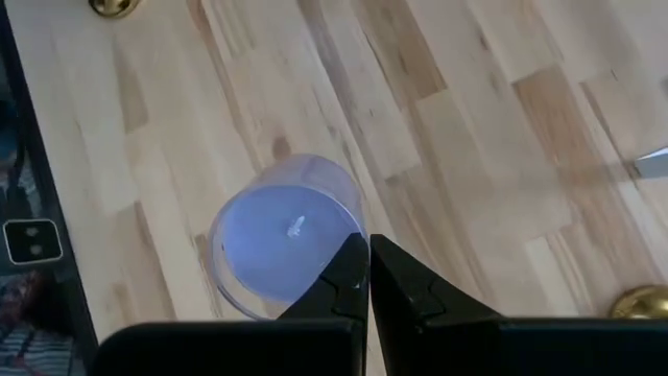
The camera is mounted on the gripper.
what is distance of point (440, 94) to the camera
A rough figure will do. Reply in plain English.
The camera is 284 millimeters from point (440, 94).
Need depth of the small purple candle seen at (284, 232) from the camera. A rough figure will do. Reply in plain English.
Close to 113 millimeters.
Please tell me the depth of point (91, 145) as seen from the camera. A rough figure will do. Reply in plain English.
Roughly 357 millimeters.
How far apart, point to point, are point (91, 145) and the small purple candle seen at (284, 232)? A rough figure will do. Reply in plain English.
That's roughly 353 millimeters.
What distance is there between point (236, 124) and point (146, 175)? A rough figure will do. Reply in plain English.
Around 110 millimeters, point to point.
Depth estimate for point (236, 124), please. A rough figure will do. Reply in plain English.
322 millimeters from the camera.
